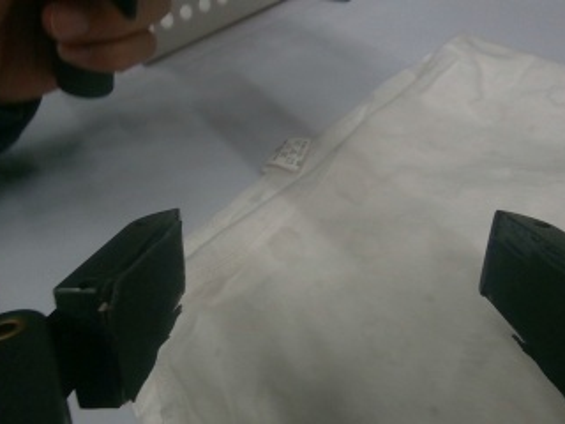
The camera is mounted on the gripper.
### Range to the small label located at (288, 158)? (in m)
0.201 meters

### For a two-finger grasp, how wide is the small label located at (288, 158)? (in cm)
1.8 centimeters

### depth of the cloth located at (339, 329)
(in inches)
5.4 inches

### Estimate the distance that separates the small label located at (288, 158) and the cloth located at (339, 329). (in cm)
9.7 centimeters

